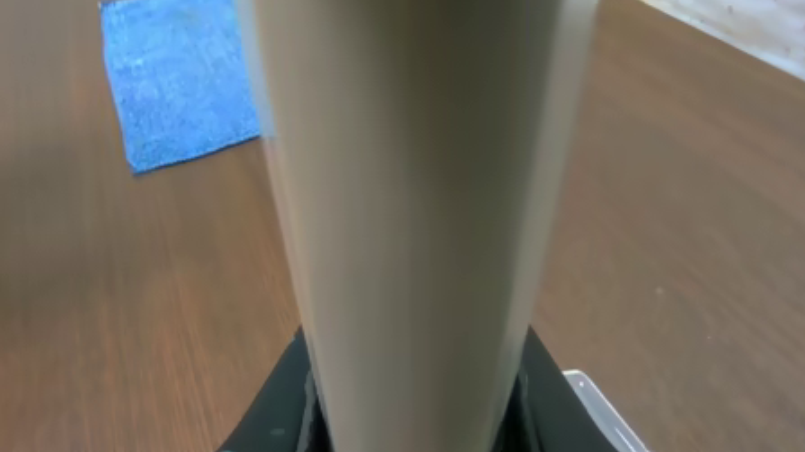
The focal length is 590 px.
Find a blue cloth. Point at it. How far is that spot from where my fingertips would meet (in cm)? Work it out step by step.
Where the fingertips would meet: at (412, 354), depth ≈ 9.7 cm
Blue cloth: at (171, 47), depth ≈ 52.6 cm
Ahead = object depth - fingertip depth = 52.6 - 9.7 = 42.9 cm
Right of the fingertips ≈ -21.3 cm
Down from the fingertips ≈ -12.1 cm
Total distance = sqrt(ahead^2 + right^2 + down^2) = sqrt(42.9^2 + (-21.3)^2 + (-12.1)^2) = 49.4 cm
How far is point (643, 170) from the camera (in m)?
0.386
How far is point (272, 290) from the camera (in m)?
0.312
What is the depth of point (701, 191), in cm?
36.9
